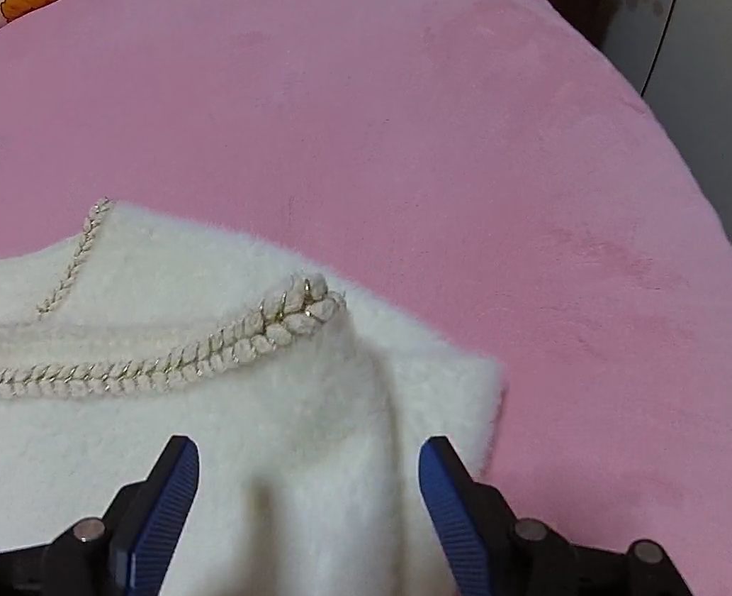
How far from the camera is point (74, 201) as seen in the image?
0.919 feet

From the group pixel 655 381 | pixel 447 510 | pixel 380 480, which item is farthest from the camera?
pixel 655 381

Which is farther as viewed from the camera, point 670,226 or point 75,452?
point 670,226

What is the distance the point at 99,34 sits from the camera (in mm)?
500

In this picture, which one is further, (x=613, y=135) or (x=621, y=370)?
(x=613, y=135)

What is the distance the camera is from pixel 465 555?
0.075 meters

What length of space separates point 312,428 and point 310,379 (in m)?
0.018

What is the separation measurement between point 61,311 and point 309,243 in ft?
0.520

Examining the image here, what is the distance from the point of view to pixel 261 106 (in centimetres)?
33.0

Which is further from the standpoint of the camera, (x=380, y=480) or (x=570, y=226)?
(x=570, y=226)

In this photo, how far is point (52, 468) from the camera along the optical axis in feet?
0.478

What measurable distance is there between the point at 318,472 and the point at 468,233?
0.534ft

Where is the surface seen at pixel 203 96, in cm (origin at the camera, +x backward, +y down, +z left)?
(-34.8, -18.9, 14.4)

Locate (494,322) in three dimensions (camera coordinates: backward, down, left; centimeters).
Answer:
(-21.5, 1.2, -6.6)

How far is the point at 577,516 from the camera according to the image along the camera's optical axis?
0.160 m

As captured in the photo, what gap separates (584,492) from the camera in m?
0.166

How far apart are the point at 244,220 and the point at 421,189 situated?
4.48 inches

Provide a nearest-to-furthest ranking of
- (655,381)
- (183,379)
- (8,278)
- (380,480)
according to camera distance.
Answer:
1. (380,480)
2. (183,379)
3. (655,381)
4. (8,278)

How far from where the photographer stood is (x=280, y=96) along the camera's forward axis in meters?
0.337

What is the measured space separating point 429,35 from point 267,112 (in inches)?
8.54

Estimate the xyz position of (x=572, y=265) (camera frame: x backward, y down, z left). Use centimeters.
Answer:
(-23.6, -2.1, -12.3)

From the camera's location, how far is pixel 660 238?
0.253 meters

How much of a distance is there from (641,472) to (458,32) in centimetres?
44.7
